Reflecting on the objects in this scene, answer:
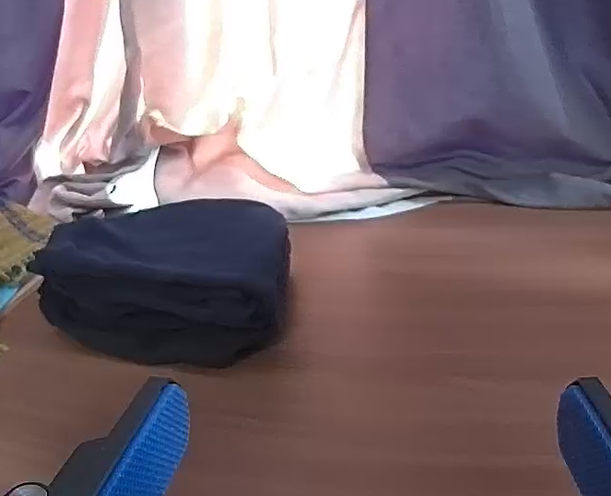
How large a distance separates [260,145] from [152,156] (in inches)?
6.85

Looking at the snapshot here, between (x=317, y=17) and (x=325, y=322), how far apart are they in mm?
399

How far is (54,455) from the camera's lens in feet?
1.411

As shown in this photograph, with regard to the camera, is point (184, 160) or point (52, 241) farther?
point (184, 160)

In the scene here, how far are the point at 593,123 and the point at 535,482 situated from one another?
0.557m

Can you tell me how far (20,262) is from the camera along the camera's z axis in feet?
2.265

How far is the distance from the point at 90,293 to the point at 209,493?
23.7 cm

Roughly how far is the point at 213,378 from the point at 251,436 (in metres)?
0.080

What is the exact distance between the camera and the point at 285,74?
0.727 meters

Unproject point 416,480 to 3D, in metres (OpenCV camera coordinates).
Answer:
(0.078, 0.174, 0.392)

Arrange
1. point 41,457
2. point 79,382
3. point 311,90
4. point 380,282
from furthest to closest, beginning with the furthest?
point 311,90 → point 380,282 → point 79,382 → point 41,457

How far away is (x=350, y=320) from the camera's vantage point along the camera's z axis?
1.869 ft

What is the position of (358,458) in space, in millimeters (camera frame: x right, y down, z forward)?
(38, 164, 418)

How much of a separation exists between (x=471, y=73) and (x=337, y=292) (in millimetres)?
328

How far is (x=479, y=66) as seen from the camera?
0.668 m

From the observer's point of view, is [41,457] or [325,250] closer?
[41,457]

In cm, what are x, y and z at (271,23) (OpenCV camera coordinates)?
(-4.8, -28.4, 68.5)

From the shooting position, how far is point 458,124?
72.7cm

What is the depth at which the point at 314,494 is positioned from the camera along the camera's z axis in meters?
0.391

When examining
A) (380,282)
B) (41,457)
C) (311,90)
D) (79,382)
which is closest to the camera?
(41,457)

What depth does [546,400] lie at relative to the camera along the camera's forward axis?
444 millimetres

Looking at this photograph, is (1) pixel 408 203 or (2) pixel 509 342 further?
(1) pixel 408 203

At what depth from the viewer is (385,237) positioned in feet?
2.306
